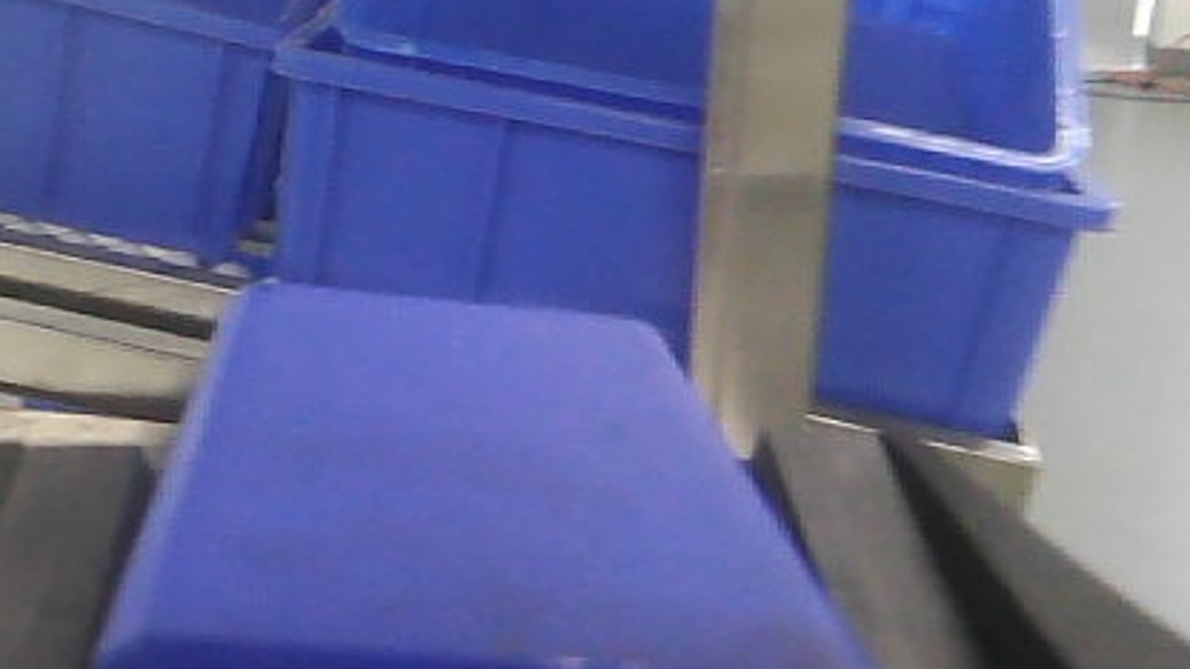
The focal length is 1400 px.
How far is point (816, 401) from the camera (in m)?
0.775
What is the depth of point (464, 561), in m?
0.080
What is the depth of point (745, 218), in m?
0.684
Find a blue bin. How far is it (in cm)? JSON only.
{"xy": [467, 610], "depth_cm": 7.5}
